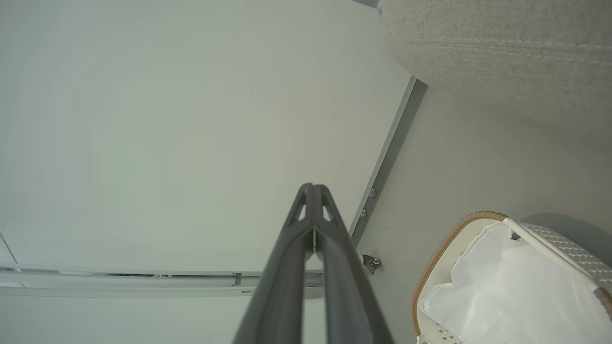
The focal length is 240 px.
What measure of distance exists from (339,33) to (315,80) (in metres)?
0.122

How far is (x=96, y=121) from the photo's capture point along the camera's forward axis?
1.833ft

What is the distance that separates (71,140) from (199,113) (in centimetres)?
32.9

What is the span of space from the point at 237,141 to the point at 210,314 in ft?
2.116

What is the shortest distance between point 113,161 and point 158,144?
132mm

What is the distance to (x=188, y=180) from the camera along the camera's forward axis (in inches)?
26.94

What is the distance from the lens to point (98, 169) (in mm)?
617

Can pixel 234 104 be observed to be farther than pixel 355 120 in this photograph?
No

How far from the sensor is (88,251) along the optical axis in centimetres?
72.8

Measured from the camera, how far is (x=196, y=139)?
24.79 inches

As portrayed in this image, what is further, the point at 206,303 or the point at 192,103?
the point at 206,303

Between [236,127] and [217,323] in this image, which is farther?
[217,323]

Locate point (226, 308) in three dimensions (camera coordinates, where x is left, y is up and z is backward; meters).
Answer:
(0.297, -0.442, -0.857)

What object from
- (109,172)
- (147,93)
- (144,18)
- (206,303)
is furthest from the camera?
(206,303)

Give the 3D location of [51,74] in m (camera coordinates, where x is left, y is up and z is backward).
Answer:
(0.577, 0.261, -0.491)

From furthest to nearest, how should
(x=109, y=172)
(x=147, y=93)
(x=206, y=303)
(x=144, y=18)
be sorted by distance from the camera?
(x=206, y=303) > (x=109, y=172) > (x=147, y=93) > (x=144, y=18)

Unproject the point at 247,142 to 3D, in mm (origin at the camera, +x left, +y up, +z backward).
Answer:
(166, 135, -657)

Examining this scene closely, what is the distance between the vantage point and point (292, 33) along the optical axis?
1.813 feet

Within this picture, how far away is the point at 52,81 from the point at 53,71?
0.022 m

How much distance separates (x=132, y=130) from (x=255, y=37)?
0.386 m

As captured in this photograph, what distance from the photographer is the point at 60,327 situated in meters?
0.731

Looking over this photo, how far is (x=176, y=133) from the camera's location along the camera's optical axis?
0.612 meters
